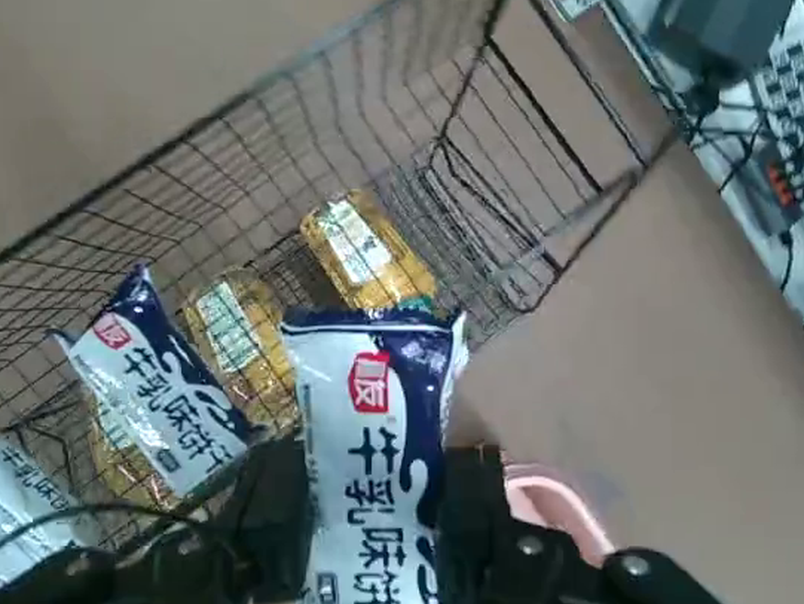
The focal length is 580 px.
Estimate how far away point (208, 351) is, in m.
0.393
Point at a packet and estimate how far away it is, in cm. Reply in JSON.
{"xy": [167, 409], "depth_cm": 23.8}
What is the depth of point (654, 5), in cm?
66.3
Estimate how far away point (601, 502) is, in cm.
64.2
